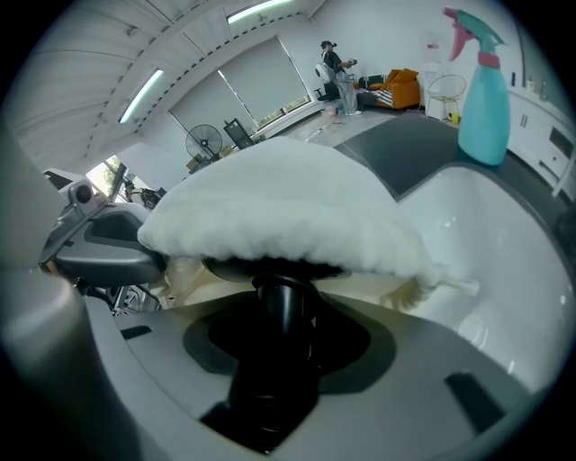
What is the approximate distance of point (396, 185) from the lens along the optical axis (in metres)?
0.141

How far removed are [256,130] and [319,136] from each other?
230.7 centimetres

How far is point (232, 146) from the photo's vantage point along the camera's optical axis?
3.574 metres

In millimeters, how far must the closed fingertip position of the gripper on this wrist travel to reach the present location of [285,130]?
4381

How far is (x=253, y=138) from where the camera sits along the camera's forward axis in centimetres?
341.5

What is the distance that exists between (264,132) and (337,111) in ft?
6.725

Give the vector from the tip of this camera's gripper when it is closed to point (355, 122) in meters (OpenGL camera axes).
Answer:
(1.166, 1.905, -1.790)

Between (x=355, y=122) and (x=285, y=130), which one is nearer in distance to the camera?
(x=355, y=122)

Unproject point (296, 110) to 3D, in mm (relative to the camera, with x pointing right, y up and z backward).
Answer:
(184, 3222, -3060)

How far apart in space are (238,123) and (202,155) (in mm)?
1447

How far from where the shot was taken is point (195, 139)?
2285mm

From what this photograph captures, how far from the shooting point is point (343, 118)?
7.287ft

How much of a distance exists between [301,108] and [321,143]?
225.6 centimetres

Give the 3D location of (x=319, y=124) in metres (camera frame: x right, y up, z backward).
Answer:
(0.655, 2.239, -2.518)

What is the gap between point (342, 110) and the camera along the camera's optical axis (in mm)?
2311

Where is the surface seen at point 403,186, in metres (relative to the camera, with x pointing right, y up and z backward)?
(0.141, 0.050, -0.136)

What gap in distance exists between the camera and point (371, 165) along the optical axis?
0.179 m

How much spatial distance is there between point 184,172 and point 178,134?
1.196m

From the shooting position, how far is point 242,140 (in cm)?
297.1

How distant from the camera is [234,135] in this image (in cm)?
280.7

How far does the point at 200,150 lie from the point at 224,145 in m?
1.136
